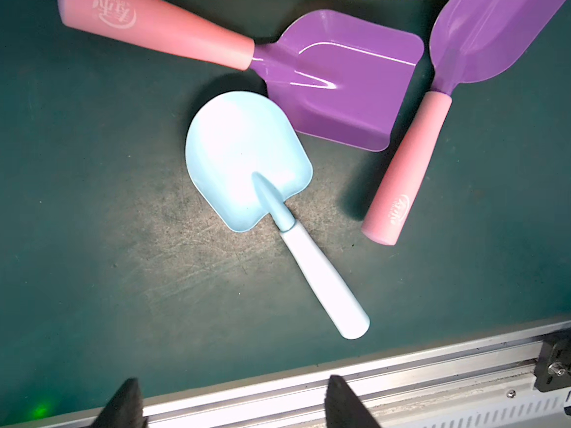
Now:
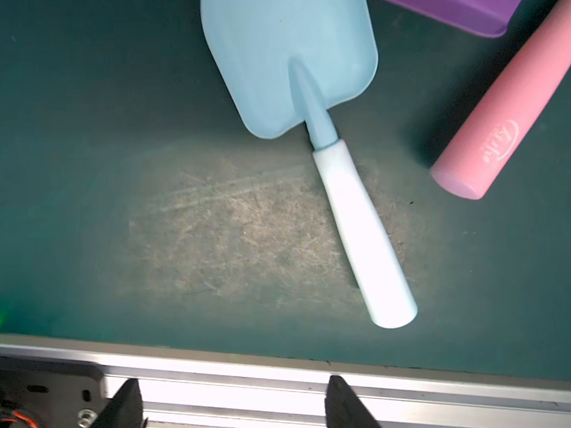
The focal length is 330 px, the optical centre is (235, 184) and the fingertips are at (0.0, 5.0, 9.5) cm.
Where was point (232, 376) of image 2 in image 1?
[245, 396]
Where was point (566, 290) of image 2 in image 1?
[466, 275]
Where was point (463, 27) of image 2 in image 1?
[361, 142]
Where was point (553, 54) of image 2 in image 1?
[420, 149]
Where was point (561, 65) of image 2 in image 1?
[427, 152]
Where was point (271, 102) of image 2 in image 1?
[243, 206]
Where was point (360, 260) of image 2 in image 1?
[324, 297]
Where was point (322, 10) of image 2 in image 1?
[269, 143]
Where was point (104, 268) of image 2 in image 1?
[135, 345]
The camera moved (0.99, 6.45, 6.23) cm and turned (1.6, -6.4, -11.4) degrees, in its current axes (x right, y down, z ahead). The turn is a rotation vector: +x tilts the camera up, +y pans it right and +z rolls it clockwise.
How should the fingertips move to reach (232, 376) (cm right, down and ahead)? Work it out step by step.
In image 1: (245, 396)
Lens distortion: small, but non-square pixels can throw off triangulation
Depth: about 24.3 cm
Right of the camera: about -0.2 cm
Down from the camera: about 13.2 cm
From the fingertips = (right, down, depth) - fingertips = (-0.2, 13.2, 24.3) - (0.0, 5.0, 9.5) = (-0.2, 8.2, 14.8) cm
If I closed now, would that point be between the fingertips? no
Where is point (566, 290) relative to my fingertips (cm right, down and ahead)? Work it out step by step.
In image 1: (466, 275)
Lens distortion: small
Without the rotation = (466, 275) rotated by (-1.6, 6.4, 11.4) degrees = (502, 346)
Parallax in x = 502 - 566 = -64 px
Pixels from centre = 502 - 235 = 267 px
Depth = (focal length * move right - pixels from centre * move ahead) / parallax = (330 * 0.99 - 267 * 6.23) / (-64) = (326.7 - 1663.41) / (-64) = -1336.71 / (-64) = 20.9 cm
Right of the camera: about 21.1 cm
Down from the camera: about 6.2 cm
From the fingertips = (right, down, depth) - fingertips = (21.1, 6.2, 20.9) - (0.0, 5.0, 9.5) = (21.1, 1.2, 11.4) cm
If I closed now, would that point be between the fingertips? no
